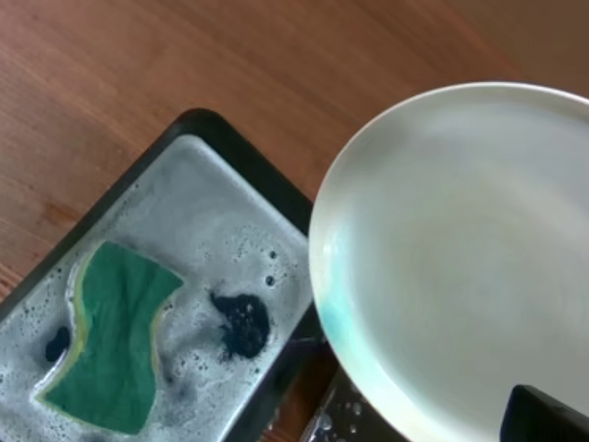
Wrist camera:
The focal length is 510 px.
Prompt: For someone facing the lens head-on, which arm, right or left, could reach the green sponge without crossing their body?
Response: Right

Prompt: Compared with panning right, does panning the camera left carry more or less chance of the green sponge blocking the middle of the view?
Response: More

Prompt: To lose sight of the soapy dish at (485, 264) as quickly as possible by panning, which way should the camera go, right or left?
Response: Left

